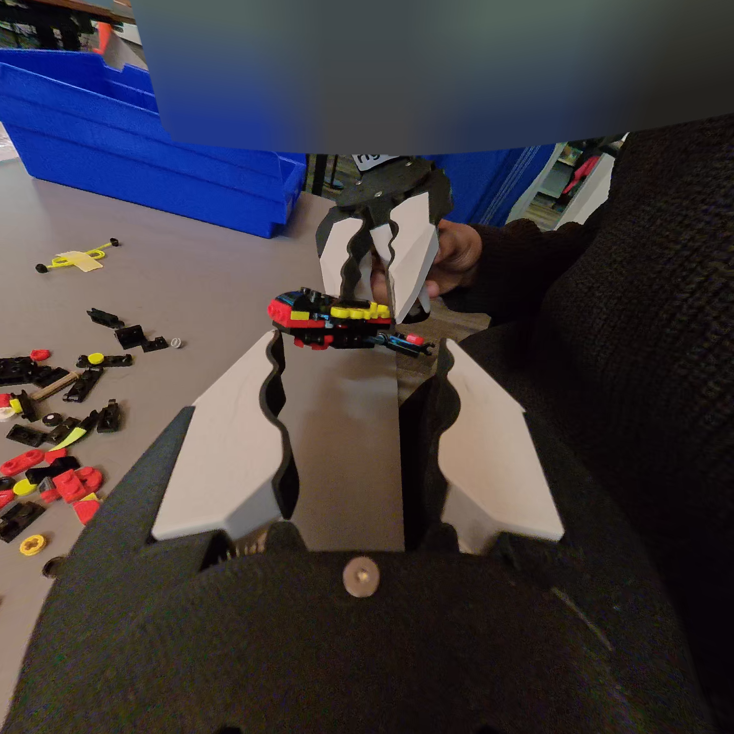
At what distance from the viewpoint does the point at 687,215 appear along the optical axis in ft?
0.489

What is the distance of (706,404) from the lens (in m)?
0.123

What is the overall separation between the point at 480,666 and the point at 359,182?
0.272 m

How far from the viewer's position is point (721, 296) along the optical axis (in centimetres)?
12.6

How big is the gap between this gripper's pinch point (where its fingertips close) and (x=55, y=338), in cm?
22.7

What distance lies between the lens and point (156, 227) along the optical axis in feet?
1.141

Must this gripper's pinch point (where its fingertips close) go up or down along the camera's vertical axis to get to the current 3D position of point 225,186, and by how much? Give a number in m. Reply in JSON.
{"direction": "up", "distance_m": 0.193}

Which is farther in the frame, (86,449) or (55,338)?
(55,338)

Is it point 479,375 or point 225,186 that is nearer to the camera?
point 479,375

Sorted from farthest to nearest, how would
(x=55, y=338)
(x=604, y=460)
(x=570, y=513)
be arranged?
(x=55, y=338)
(x=604, y=460)
(x=570, y=513)

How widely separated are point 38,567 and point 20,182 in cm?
42.3

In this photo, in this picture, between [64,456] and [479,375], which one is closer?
[479,375]

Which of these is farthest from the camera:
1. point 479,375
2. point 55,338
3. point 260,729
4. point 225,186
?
point 225,186

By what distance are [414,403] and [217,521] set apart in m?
0.241

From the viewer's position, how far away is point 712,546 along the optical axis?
4.56 inches

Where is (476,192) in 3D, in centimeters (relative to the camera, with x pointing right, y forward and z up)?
(48.7, 137.5, 77.9)

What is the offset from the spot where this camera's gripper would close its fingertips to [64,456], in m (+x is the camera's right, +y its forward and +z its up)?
(-0.159, 0.009, -0.062)

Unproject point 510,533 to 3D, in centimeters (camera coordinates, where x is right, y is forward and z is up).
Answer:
(2.8, 6.1, -3.3)

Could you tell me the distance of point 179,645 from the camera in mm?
43

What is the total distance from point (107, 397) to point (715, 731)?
0.304 m

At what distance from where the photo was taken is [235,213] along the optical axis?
0.378m

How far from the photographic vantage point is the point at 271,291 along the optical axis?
324 millimetres

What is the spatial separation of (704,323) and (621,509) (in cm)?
8.7

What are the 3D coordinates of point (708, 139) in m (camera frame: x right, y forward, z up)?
(0.163, 0.147, 0.109)

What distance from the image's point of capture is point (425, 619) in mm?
45

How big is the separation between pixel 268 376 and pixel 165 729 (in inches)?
3.02

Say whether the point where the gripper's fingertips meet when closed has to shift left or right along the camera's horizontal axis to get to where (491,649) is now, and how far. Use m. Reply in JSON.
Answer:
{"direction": "right", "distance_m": 0.017}
